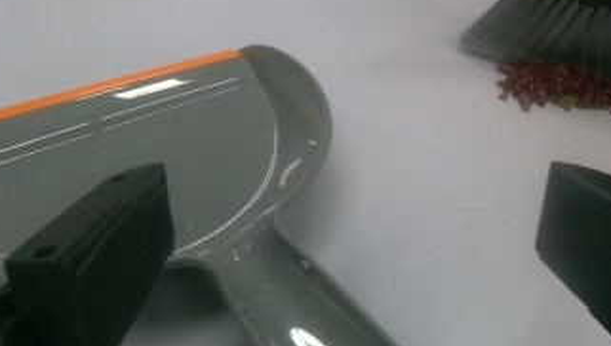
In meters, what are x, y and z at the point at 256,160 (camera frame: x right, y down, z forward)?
(-0.024, -0.006, 0.200)

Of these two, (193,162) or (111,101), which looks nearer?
(193,162)

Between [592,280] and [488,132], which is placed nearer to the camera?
[592,280]

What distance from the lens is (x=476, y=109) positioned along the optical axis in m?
0.255

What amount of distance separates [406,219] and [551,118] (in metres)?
0.140

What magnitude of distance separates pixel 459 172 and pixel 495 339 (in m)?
0.087

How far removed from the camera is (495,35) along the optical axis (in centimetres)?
31.2

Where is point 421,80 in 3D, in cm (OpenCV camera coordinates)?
(7.7, -6.2, 27.1)

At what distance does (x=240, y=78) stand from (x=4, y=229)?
13.6 cm

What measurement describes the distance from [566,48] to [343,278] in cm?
25.7

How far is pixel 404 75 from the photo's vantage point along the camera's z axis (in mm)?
274

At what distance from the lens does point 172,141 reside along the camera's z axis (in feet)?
0.666

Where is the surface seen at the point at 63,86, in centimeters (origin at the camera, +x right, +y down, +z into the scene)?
(-13.4, -4.8, 22.8)

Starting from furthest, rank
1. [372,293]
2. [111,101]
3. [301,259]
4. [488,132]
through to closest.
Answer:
[488,132]
[111,101]
[372,293]
[301,259]

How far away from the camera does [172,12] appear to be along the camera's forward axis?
0.303m

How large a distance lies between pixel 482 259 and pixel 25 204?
0.627ft

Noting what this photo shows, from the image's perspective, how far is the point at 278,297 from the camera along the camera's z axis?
118mm

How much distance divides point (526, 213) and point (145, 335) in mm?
172

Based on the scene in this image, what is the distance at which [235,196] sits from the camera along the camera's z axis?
0.600 feet

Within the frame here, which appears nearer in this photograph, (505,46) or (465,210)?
(465,210)

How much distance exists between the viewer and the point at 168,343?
0.140m

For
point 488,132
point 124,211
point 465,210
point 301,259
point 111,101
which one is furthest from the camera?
point 488,132

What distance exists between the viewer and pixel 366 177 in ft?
0.666
